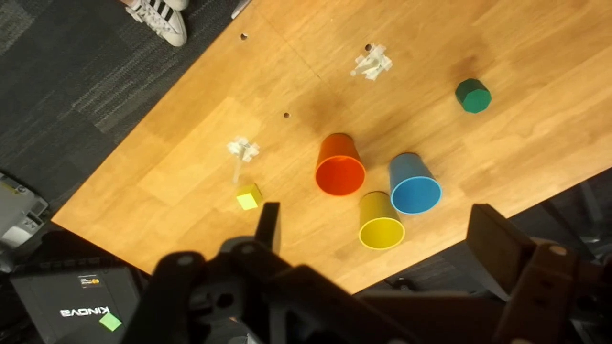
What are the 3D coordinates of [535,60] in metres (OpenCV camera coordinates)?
(0.325, -0.162, 0.501)

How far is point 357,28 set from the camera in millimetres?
478

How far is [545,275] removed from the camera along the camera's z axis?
95mm

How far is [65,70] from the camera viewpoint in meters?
1.27

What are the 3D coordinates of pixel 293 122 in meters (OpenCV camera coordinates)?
(-0.023, -0.084, 0.568)

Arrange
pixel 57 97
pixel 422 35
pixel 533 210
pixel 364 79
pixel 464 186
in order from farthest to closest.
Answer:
pixel 57 97 → pixel 533 210 → pixel 464 186 → pixel 364 79 → pixel 422 35

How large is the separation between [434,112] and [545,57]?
16.3 centimetres

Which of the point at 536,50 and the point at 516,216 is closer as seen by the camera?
the point at 536,50

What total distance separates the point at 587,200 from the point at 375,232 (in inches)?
50.80

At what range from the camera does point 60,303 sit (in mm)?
1571

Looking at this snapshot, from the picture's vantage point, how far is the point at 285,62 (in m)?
0.51

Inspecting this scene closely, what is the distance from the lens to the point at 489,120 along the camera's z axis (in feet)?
1.83

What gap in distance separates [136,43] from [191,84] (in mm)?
845

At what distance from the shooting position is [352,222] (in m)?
0.70

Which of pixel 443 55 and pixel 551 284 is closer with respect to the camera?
pixel 551 284

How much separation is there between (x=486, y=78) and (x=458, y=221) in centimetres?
29.5

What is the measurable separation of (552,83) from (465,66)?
13.7 cm

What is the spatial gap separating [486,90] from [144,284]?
5.104ft

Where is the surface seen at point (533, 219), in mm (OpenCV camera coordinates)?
(675, 136, 1049)

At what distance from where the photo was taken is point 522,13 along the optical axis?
1.521 ft

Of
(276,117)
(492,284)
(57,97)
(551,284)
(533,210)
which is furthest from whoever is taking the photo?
(57,97)

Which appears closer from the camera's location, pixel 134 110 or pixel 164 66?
pixel 164 66

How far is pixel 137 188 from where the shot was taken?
0.65 m
